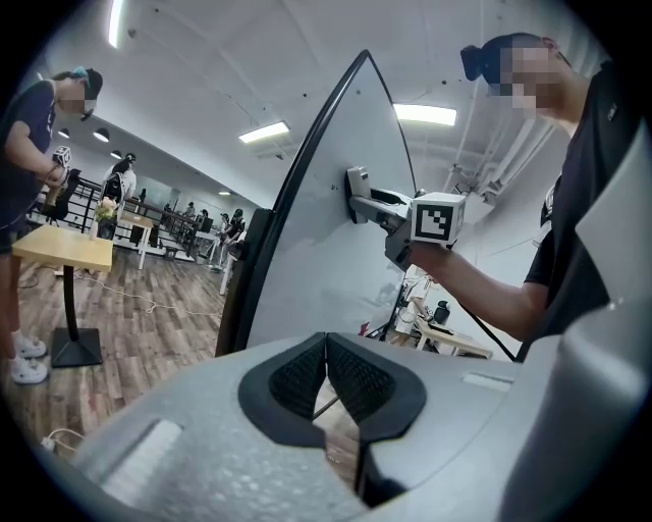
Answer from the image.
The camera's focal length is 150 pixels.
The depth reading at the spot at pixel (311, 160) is 22 cm.
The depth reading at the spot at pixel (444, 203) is 17 cm.
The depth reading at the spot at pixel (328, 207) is 28 cm.
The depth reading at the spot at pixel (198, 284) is 239 cm.
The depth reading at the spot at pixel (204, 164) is 286 cm.
